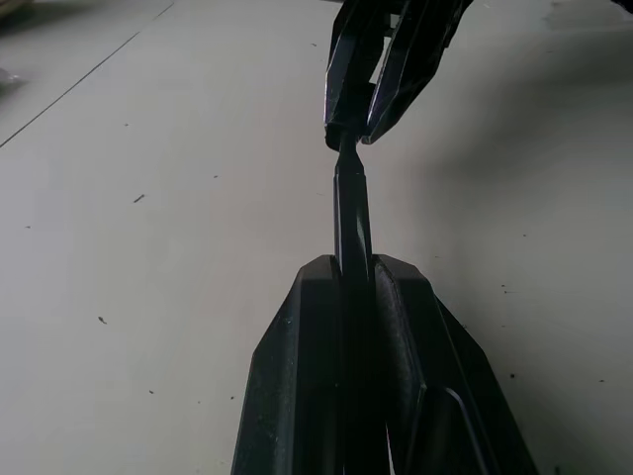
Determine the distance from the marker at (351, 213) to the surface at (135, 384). approx. 7 cm
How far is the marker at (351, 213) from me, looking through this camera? approx. 10 cm
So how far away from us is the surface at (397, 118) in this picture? approx. 12 cm
